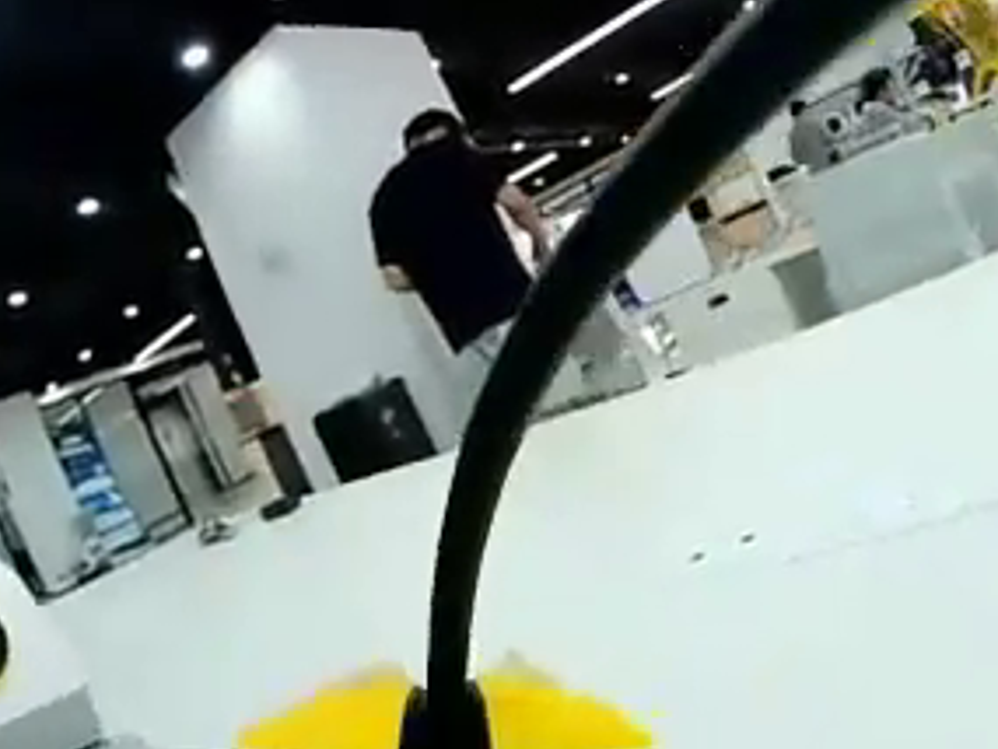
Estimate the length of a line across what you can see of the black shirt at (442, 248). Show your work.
Real size ≈ 39.5 cm
Edge pixels: (408, 278), (496, 203)
Apparent size = sqrt((496 - 408)^2 + (278 - 203)^2) = 116 px
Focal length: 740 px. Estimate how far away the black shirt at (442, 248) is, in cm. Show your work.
Distance from the camera = focal length * real size / apparent size = 740 * 39.5 / 116 = 252.0 cm
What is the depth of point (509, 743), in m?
0.086
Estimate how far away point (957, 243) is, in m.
1.125
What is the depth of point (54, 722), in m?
0.164
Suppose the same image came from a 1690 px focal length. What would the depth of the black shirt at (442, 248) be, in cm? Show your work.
Distance from the camera = focal length * real size / apparent size = 1690 * 39.5 / 116 = 575.5 cm
